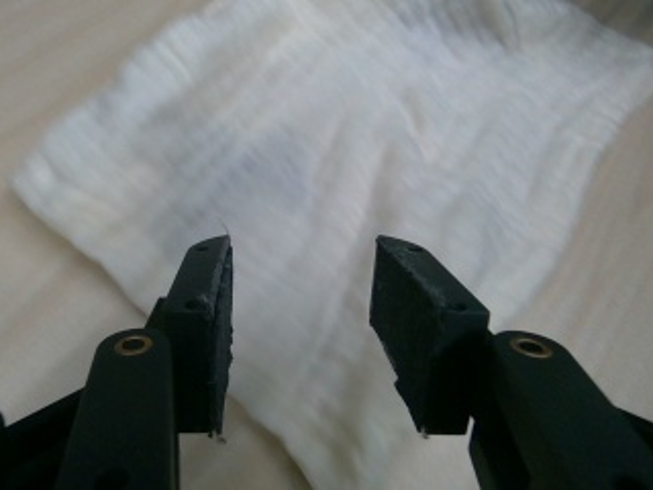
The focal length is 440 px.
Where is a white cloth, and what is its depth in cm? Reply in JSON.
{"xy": [311, 125], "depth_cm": 19.5}
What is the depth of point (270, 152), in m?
0.19
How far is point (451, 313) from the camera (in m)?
0.07
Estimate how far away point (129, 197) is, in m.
0.17
